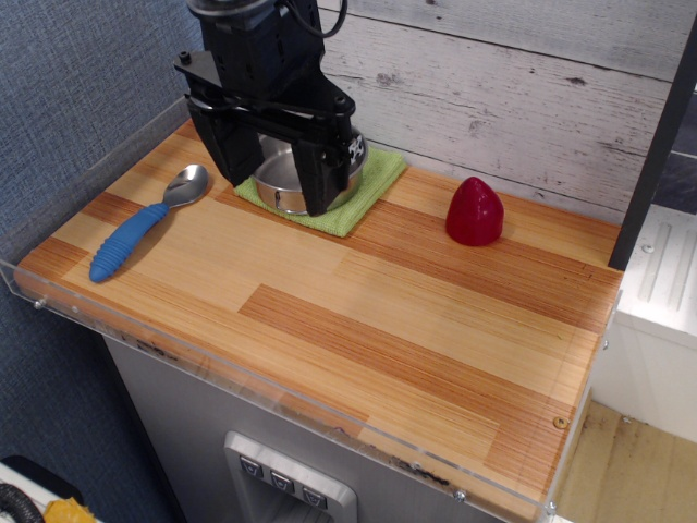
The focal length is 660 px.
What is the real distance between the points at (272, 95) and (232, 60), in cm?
2.2
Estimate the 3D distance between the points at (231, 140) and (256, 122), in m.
0.028
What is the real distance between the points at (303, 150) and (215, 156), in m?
0.069
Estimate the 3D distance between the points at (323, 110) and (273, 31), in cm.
3.9
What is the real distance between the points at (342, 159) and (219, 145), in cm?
7.2
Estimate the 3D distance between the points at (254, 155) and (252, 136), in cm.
1.1
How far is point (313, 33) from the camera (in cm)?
29.9
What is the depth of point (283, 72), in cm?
29.1
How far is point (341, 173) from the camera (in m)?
0.330
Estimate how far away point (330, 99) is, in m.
0.284
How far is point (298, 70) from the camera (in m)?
0.300
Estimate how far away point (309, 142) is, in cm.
29.1
